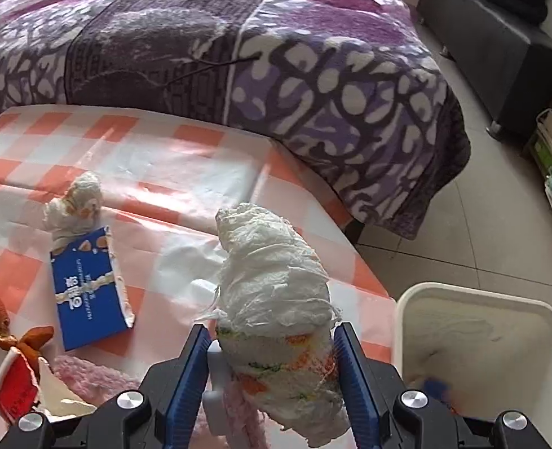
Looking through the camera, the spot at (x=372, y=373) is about 8.6cm away.
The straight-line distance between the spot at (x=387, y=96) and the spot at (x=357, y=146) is 7.4cm.
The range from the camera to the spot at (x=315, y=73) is 39.2cm.
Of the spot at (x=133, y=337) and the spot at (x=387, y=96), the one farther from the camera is the spot at (x=387, y=96).
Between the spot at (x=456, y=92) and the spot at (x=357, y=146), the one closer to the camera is the spot at (x=357, y=146).
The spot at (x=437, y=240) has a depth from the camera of 67.4cm.
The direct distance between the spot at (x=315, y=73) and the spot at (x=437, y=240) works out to 45.6cm.
